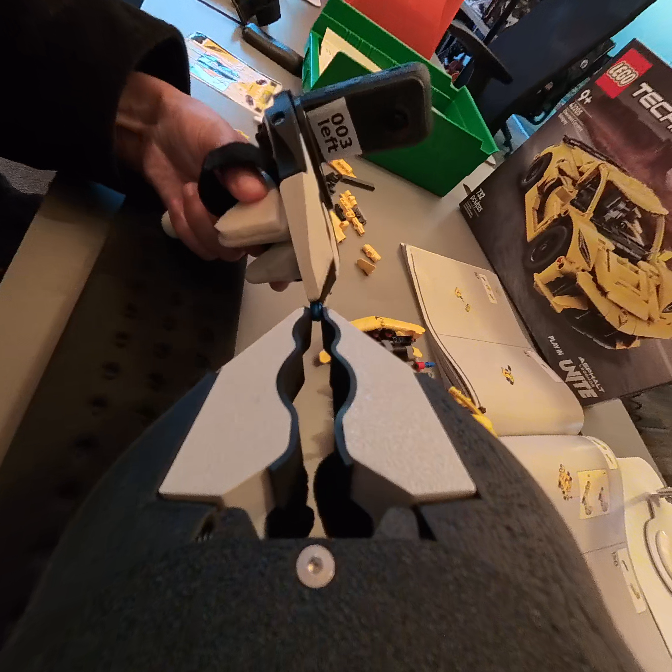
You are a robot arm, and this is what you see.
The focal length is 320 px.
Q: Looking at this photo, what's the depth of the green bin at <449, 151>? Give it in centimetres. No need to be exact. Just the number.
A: 51
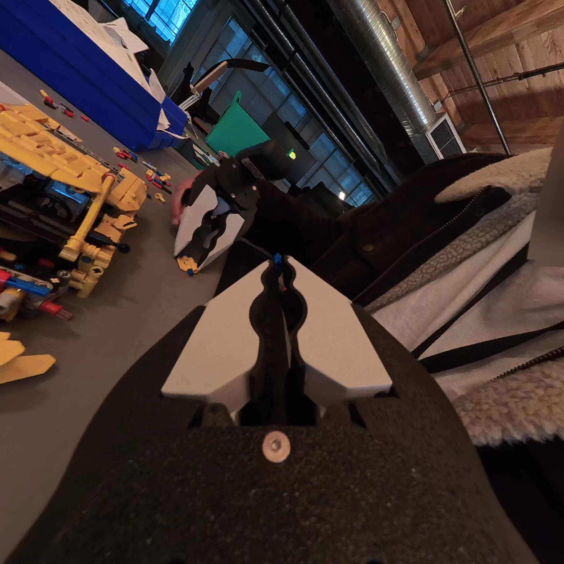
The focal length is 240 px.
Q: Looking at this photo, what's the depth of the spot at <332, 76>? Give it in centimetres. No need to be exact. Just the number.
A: 447
